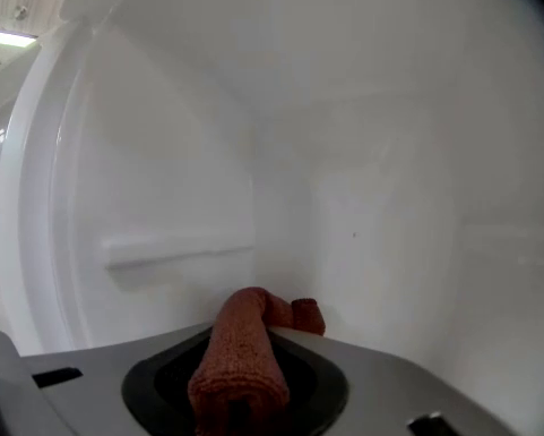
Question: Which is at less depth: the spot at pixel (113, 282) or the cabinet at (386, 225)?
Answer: the spot at pixel (113, 282)

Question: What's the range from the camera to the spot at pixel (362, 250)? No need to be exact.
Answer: 14 centimeters

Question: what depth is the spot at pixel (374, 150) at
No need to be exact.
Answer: 14 centimeters

